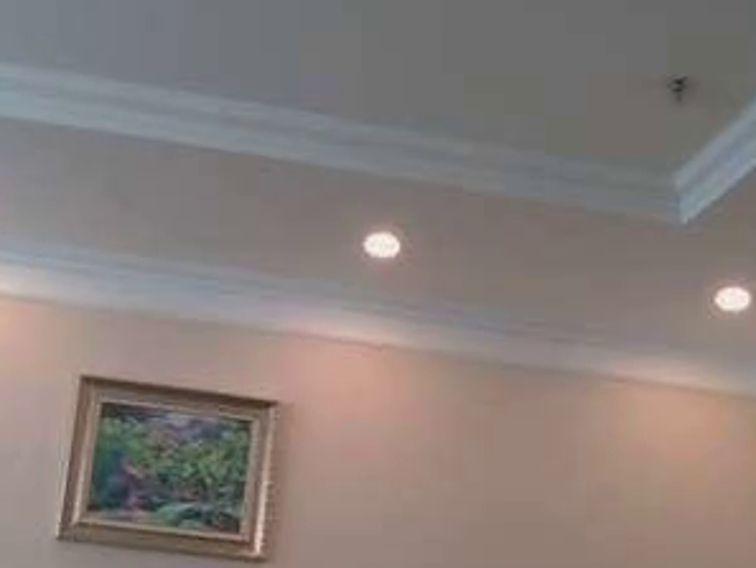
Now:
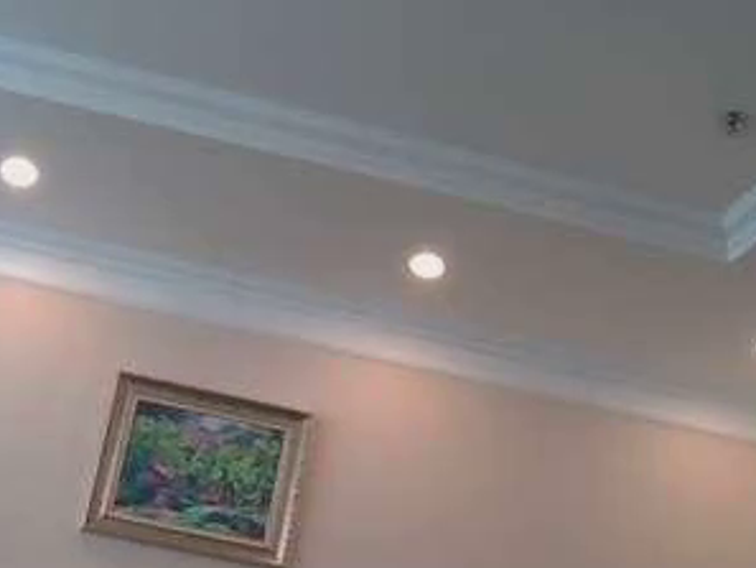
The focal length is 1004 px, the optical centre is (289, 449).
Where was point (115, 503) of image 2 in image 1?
[88, 508]
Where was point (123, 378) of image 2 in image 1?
[85, 381]
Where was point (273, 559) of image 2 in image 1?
[251, 551]
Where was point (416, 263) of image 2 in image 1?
[371, 243]
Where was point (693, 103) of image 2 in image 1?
[638, 73]
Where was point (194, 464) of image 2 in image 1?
[164, 462]
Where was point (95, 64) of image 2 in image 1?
[26, 72]
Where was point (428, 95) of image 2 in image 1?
[371, 81]
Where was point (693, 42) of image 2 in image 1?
[634, 15]
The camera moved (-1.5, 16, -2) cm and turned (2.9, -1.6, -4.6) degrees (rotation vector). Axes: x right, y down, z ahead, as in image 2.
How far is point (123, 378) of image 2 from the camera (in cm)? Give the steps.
Same point in image 1: (85, 381)
Lens distortion: small
Corrected for the turn = (85, 381) rotated by (-2.9, 1.6, 4.6) degrees = (119, 417)
Parallax in y = 417 - 378 = 39 px
Pixels from centre = 417 - 449 = -32 px
Depth = (focal length * move down - pixels from centre * move ahead) / parallax = (1004 * 16 - (-32) * (-2)) / 39 = (16064 - 64) / 39 = 16000 / 39 = 410.3 cm
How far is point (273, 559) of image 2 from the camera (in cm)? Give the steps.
Same point in image 1: (251, 551)
Lens distortion: small
Corrected for the turn = (251, 551) rotated by (-2.9, 1.6, 4.6) degrees = (269, 600)
Parallax in y = 600 - 559 = 41 px
Pixels from centre = 600 - 449 = 151 px
Depth = (focal length * move down - pixels from centre * move ahead) / parallax = (1004 * 16 - 151 * (-2)) / 41 = (16064 - (-302)) / 41 = 16366 / 41 = 399.2 cm
